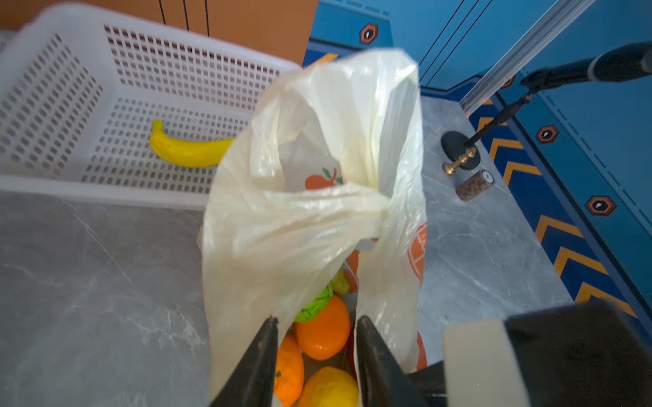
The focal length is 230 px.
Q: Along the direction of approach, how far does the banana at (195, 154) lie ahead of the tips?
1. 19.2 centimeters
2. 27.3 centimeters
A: 2. 27.3 centimeters
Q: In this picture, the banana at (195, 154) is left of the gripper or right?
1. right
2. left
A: 2. left
